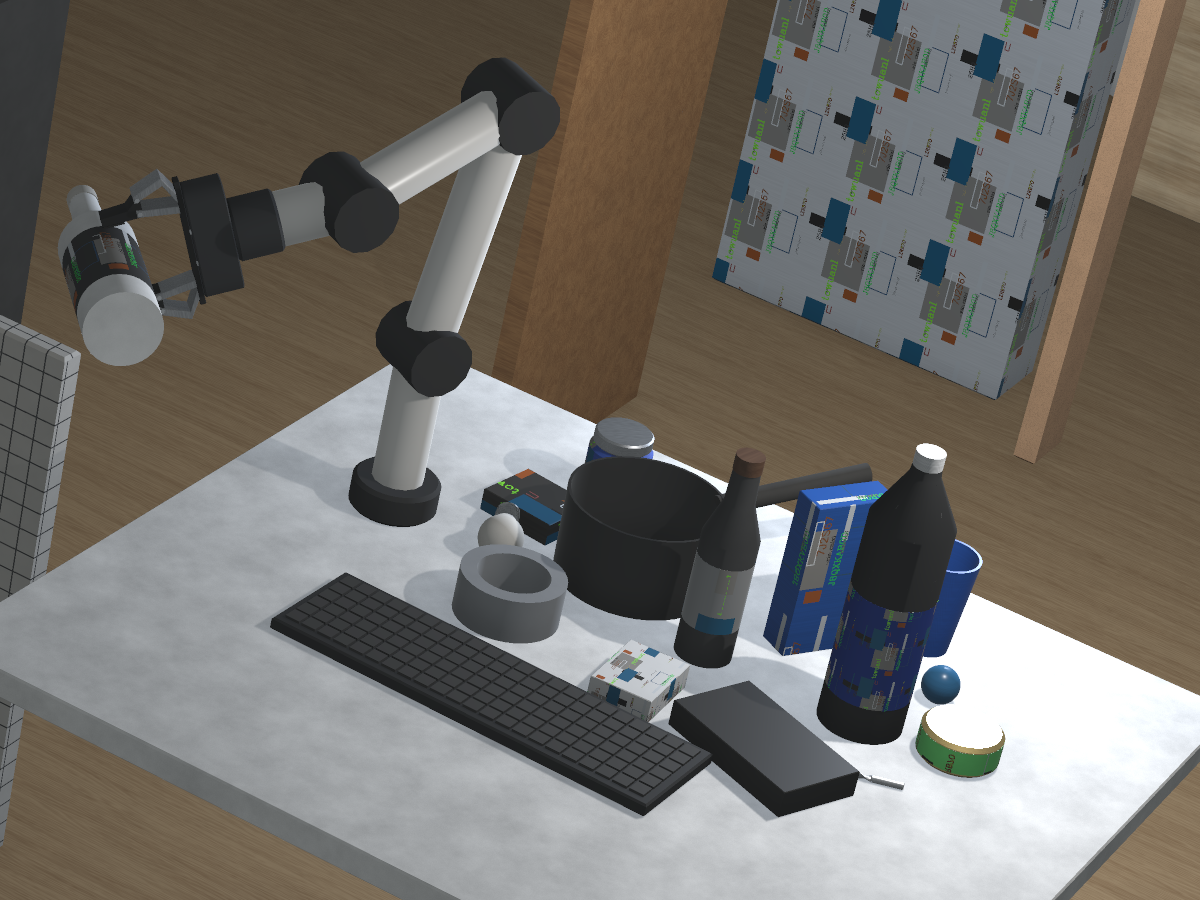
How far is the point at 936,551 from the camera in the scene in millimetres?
4198

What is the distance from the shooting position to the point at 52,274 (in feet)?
21.565

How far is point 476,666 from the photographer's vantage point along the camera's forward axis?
167.21 inches

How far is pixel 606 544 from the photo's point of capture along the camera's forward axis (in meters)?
4.387

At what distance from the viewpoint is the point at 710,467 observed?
645.3 cm

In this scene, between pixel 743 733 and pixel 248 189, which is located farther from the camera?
pixel 248 189

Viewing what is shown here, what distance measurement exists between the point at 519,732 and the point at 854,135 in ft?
9.109

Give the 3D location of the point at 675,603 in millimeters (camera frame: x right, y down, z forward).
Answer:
(77, 156, 4423)

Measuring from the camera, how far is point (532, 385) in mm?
6212

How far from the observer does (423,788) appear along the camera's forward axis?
13.362ft

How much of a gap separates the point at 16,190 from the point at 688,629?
5.256 feet

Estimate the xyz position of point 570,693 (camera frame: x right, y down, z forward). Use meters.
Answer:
(-0.029, 0.237, 4.238)

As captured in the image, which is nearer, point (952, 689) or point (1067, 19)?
point (952, 689)

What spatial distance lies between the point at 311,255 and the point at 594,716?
2686mm

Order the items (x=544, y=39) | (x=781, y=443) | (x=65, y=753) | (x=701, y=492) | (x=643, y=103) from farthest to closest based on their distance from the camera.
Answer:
(x=544, y=39) → (x=781, y=443) → (x=643, y=103) → (x=65, y=753) → (x=701, y=492)

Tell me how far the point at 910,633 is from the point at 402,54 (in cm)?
346.8

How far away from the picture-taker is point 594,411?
6.465 metres
